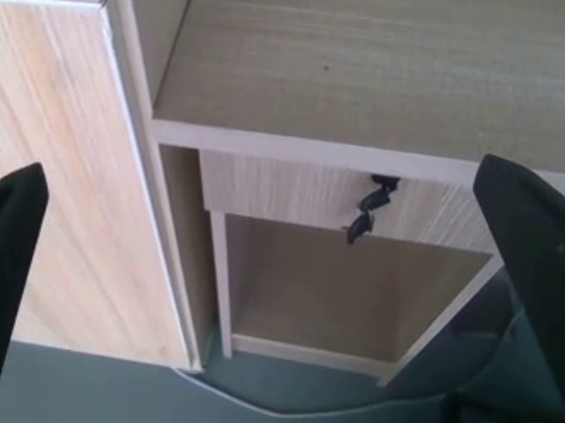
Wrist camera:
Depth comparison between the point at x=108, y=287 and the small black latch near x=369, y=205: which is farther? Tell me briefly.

The point at x=108, y=287, by depth.

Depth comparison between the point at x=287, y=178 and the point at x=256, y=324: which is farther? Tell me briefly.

The point at x=256, y=324, by depth.

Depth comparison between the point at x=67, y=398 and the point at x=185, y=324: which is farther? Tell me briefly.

The point at x=67, y=398, by depth.

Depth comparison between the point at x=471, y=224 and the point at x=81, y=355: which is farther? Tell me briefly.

The point at x=81, y=355, by depth.

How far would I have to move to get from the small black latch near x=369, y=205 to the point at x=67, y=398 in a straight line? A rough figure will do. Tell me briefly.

roughly 80 cm

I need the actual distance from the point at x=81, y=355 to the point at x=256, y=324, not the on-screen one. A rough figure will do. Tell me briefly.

36 cm or so.

